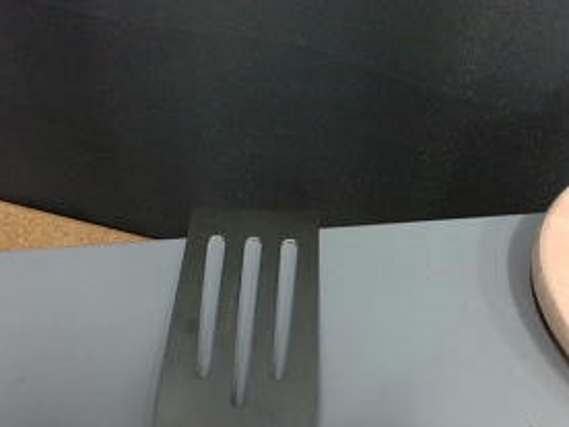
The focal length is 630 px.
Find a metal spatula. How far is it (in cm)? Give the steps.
Position in the image: (238, 405)
Edges: (165, 351), (316, 351)
Apparent size = 316 − 165 = 151 px
True size ≈ 4.2 cm
Distance from the camera = focal length × true size / apparent size = 630 × 4.2 / 151 = 17.5 cm
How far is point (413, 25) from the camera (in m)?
0.319
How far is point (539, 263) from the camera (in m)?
0.192
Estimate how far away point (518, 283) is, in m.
0.204
